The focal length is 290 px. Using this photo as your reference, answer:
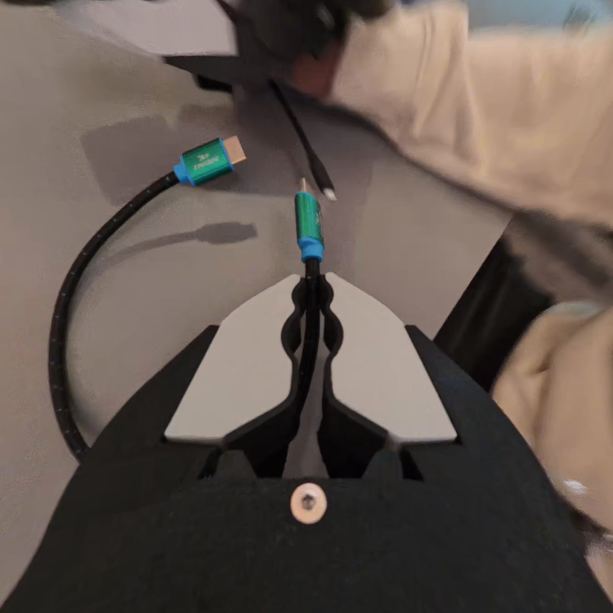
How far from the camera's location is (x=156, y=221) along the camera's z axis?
21.2 cm

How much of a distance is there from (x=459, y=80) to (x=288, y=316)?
23.7 cm

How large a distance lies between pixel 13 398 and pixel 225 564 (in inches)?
8.04

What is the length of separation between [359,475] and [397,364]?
0.475 feet

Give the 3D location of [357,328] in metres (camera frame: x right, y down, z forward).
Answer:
(0.016, 0.007, 0.093)

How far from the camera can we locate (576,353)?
0.854 feet

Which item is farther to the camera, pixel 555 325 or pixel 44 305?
pixel 555 325

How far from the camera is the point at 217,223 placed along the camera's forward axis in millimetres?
219

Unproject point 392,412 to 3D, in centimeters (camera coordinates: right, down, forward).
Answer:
(2.0, 2.5, 6.8)

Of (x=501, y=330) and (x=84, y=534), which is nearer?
(x=84, y=534)

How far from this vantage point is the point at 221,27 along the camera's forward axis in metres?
0.154

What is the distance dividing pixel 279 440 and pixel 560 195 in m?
0.306

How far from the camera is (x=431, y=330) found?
0.224 m

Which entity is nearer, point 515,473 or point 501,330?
point 515,473

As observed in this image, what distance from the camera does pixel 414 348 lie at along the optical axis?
0.281ft

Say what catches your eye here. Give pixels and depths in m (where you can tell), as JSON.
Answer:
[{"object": "looping cable", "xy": [67, 291]}, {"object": "beige sleeve", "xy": [492, 109], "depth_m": 0.220}, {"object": "small silver plug", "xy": [327, 191], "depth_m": 0.218}]

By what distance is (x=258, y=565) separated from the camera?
0.043 metres

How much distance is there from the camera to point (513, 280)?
0.333m
